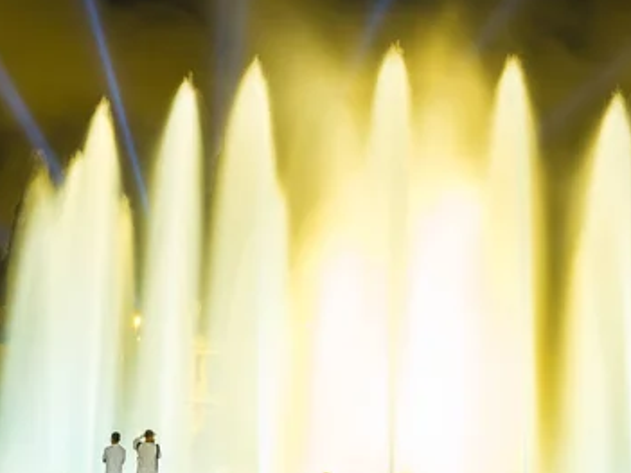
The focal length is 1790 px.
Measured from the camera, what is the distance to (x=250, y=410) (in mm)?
53500

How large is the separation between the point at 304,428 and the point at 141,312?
6873mm

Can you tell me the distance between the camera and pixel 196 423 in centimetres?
5540

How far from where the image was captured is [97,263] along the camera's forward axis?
175 ft

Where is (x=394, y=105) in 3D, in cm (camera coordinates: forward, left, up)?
(4956, -219, 365)

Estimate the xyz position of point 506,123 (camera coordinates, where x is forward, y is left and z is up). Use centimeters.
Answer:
(4972, -532, 316)

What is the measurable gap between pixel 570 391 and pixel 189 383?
1159 cm

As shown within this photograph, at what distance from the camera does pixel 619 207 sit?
50.5m

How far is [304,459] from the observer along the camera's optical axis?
47.9m

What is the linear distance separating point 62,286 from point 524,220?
14299 millimetres

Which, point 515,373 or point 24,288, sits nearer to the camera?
point 515,373

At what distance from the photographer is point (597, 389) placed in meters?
50.9

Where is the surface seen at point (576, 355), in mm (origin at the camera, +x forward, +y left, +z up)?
(50396, -7367, -3358)

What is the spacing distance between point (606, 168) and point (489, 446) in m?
9.61

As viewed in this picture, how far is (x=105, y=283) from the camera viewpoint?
53.6 metres

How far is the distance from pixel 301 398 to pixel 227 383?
18.8 ft

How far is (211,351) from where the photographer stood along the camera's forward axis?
53.6 meters

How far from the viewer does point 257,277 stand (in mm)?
51164

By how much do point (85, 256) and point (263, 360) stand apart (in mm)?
6386
